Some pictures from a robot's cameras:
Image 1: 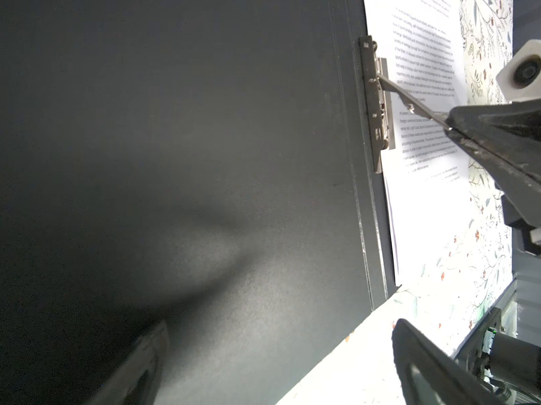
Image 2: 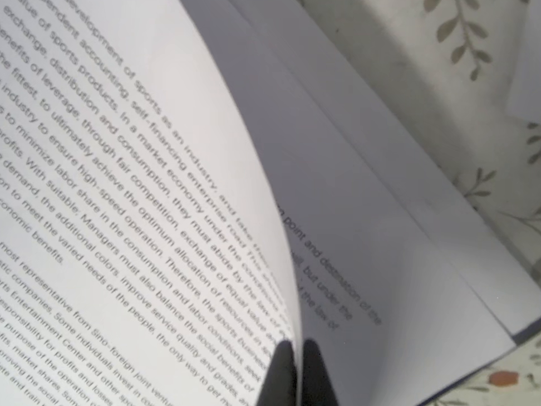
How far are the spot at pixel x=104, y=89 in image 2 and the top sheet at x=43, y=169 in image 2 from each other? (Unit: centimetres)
3.5 centimeters

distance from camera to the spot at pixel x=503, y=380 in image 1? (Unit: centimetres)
32.0 centimeters

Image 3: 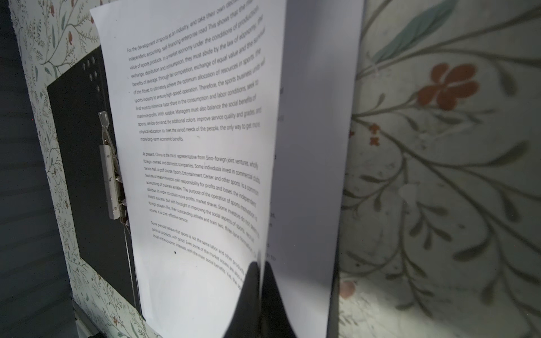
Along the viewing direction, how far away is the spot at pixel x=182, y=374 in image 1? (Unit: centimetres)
10.3 centimeters

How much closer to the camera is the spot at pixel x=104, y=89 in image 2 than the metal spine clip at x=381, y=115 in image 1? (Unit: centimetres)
6.3 centimeters

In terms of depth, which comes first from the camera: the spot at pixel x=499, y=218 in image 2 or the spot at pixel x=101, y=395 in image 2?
the spot at pixel x=499, y=218 in image 2

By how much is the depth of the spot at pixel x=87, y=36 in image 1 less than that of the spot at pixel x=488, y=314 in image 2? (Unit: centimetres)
3.6 centimeters

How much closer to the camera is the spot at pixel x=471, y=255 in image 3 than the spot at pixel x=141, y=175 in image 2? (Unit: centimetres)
5.3 centimeters

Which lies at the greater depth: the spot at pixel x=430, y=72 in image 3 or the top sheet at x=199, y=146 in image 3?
the top sheet at x=199, y=146 in image 3

